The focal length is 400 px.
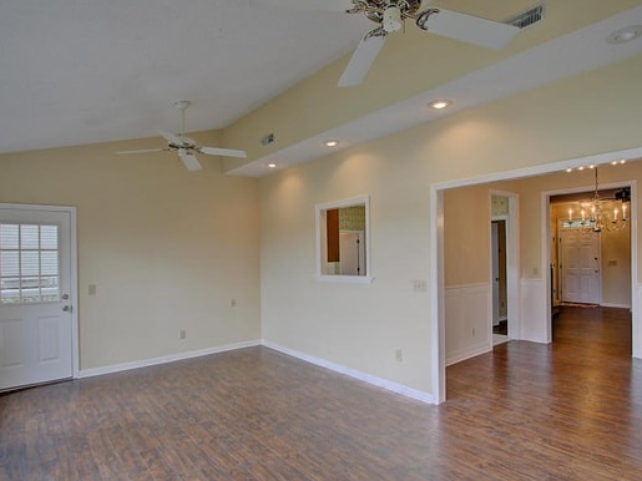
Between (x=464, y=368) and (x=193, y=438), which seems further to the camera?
(x=464, y=368)

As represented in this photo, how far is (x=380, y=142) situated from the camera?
4.50m

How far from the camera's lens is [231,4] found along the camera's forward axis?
8.42 feet

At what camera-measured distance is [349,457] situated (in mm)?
2879

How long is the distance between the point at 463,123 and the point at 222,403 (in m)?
3.60

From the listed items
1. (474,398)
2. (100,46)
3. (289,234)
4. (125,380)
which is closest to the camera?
(100,46)

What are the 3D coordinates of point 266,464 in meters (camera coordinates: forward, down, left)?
(2.82, 1.62, 0.40)

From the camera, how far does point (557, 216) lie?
37.6ft

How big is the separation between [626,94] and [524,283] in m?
4.29

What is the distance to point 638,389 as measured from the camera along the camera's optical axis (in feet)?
13.5

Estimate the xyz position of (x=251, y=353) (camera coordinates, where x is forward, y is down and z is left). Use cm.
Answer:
(600, 173, 106)

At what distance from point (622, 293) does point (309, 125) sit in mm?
9972

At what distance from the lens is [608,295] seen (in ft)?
33.7

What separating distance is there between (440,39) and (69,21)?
2421mm

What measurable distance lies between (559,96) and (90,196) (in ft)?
17.0

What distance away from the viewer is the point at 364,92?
12.1 ft

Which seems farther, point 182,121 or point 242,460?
point 182,121

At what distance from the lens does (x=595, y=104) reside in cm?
285

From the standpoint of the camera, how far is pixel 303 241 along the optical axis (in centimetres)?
568

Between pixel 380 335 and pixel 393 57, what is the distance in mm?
2846

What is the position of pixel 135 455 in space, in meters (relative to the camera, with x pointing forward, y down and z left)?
(2.99, 1.65, 1.42)

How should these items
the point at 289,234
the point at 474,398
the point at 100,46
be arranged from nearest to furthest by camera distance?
the point at 100,46
the point at 474,398
the point at 289,234

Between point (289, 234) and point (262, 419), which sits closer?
point (262, 419)
